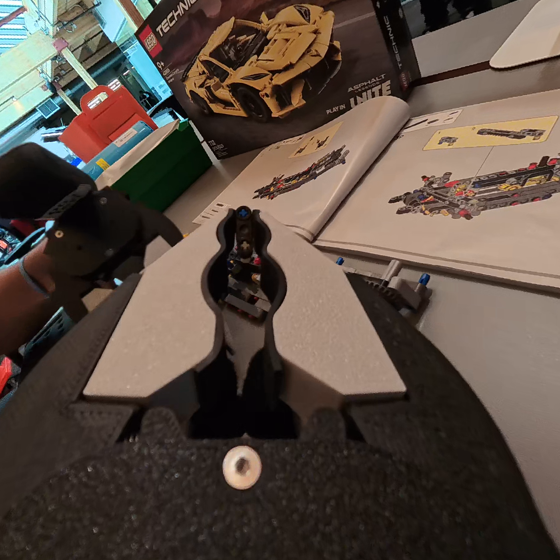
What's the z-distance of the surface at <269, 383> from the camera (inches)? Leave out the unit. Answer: 8.7
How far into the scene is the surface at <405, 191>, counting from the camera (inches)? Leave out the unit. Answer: 10.7
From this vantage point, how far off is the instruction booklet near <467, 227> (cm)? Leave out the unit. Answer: 22.2
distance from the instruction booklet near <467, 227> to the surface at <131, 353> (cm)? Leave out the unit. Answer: 22.1
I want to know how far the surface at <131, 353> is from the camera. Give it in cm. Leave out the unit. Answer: 7.1
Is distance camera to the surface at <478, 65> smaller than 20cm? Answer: Nope
